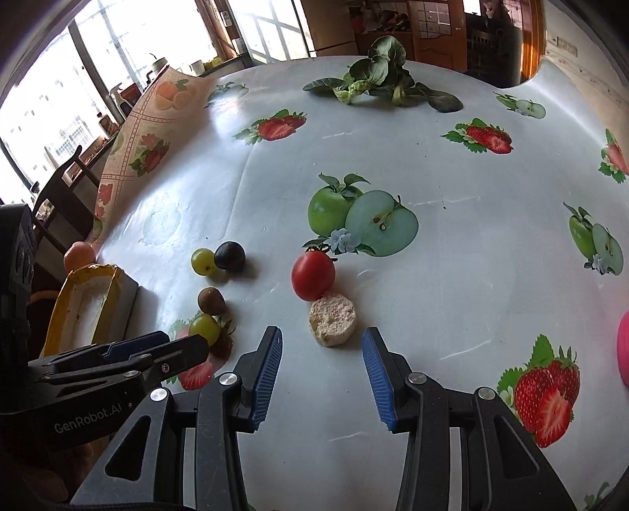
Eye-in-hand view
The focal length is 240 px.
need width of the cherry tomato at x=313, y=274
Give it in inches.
1.2
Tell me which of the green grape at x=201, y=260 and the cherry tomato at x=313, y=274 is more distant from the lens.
green grape
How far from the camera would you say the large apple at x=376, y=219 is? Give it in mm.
187
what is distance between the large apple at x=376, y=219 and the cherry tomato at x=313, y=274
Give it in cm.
7.3
